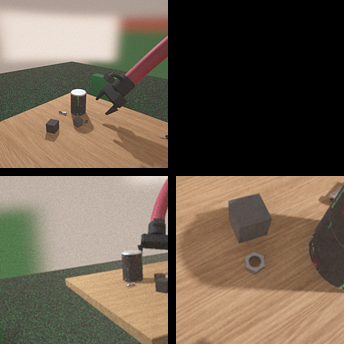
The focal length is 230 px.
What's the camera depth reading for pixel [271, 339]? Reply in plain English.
It's about 7.2 inches away.
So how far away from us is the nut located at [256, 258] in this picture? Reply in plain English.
Looks like 8.0 inches.
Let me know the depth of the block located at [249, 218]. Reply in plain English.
Looks like 7.4 inches.
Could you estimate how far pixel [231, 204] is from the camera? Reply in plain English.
It's about 7.5 inches away.
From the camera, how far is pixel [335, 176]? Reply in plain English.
Looks like 10.2 inches.
